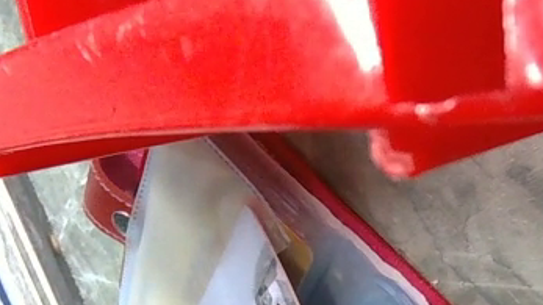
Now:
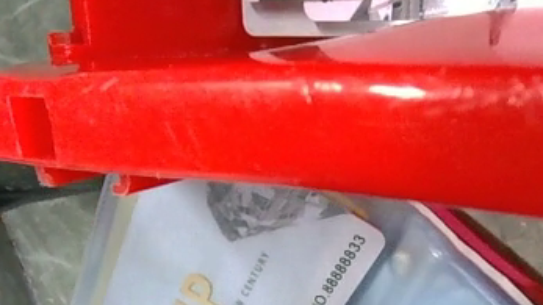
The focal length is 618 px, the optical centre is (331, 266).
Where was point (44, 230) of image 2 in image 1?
[88, 253]
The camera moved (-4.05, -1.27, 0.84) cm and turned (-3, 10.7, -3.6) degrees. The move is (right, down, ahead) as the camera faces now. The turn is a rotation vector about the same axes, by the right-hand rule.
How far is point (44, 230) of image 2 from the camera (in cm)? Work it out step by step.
Same point in image 1: (88, 253)
Lens distortion: small
Without the rotation = (88, 253) rotated by (3, -10.7, 3.6) degrees = (-56, 197)
Parallax in x = -56 - 44 = -100 px
Pixels from centre = -56 - 331 = -387 px
Depth = (focal length * move right - pixels from centre * move ahead) / parallax = (618 * (-4.05) - (-387) * 0.84) / (-100) = (-2502.9 - (-325.08)) / (-100) = -2177.82 / (-100) = 21.8 cm
